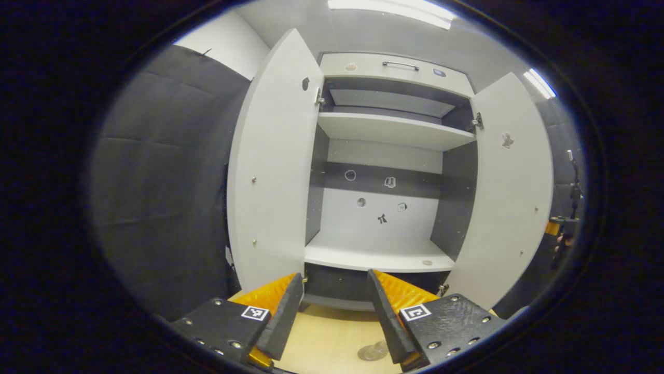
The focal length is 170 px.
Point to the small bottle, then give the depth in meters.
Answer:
Small bottle not found
How far back from the lens is point (335, 202), in meters?
Answer:
Around 0.712 m
What's the 3D distance point (460, 237) to the tall grey cabinet at (386, 171), in meters?
Answer:
Around 0.418 m
